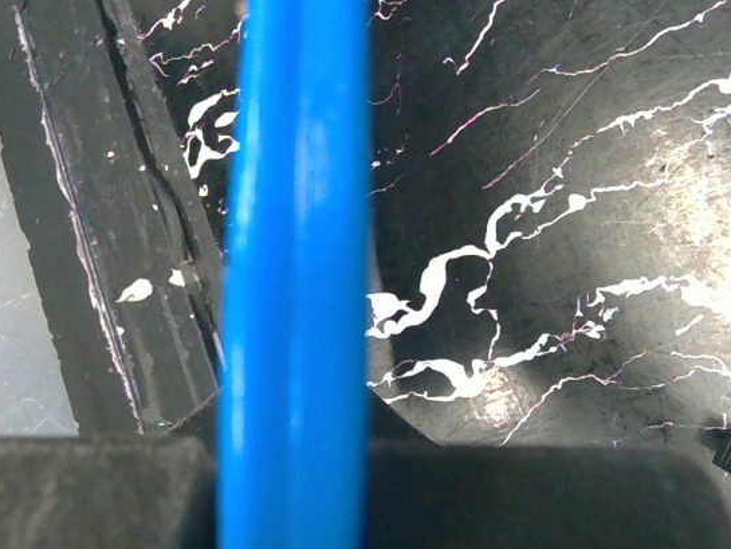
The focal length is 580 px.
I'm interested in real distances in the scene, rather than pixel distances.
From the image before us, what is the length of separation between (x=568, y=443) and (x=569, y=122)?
13.5 centimetres

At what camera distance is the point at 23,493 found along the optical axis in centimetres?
3.1

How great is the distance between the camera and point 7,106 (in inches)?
15.59

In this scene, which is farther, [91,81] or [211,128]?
[91,81]

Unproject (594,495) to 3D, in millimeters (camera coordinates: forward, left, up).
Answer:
(34, -13, -13)

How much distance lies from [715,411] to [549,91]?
14.2 centimetres

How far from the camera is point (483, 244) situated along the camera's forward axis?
0.877 ft

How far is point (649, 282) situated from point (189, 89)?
0.26 meters

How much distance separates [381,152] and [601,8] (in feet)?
0.36

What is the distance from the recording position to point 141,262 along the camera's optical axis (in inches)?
13.71

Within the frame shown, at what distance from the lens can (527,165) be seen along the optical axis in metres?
0.26

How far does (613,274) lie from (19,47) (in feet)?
1.35

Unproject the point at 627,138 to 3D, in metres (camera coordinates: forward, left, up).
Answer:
(0.245, -0.105, 0.055)

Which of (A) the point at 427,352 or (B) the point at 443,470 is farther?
(A) the point at 427,352

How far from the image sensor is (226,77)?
322 millimetres

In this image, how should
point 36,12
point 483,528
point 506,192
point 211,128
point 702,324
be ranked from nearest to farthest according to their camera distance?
point 483,528, point 702,324, point 506,192, point 211,128, point 36,12

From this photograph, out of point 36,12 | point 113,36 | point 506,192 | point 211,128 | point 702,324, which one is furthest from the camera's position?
point 36,12

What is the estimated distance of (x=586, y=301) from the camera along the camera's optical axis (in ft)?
0.82

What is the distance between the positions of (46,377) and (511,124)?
1.098ft

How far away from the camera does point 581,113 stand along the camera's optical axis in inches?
9.90

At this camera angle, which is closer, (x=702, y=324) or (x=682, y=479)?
(x=682, y=479)

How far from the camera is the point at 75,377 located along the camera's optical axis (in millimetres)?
367

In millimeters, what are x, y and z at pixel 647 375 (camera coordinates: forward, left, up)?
(243, -111, -40)
